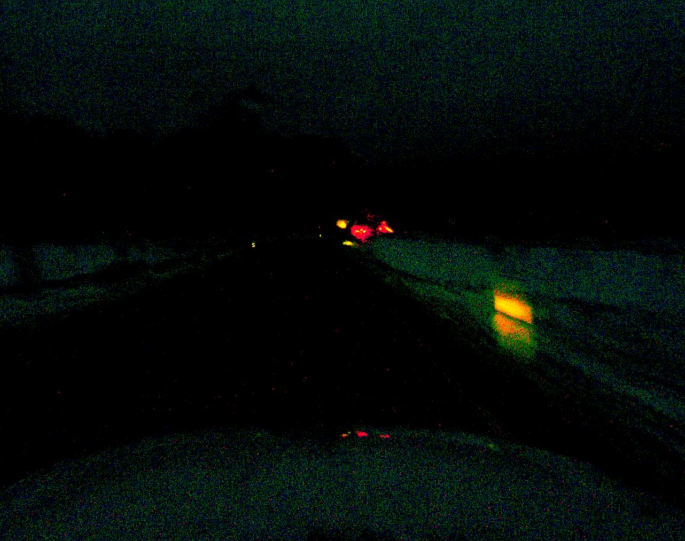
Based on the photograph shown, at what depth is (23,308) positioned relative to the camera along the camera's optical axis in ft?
33.8

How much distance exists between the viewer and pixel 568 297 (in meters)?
14.7

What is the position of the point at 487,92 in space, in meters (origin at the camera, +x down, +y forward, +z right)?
(-2.14, 6.25, 1.73)

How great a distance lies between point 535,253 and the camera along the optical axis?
20.9 ft

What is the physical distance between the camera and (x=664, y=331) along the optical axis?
10097mm

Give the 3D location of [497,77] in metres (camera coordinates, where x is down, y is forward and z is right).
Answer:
(-2.26, 6.07, 1.80)

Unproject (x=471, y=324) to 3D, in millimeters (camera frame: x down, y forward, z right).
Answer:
(822, 8543, 2015)

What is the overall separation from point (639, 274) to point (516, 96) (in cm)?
2244

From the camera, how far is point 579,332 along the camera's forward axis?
31.8ft

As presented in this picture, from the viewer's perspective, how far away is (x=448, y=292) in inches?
587

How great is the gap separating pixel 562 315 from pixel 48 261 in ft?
66.3

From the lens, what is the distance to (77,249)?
31.5m

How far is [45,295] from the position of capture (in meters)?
12.1

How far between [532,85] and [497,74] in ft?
1.41

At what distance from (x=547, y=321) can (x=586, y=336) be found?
1254mm

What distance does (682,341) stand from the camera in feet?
30.5
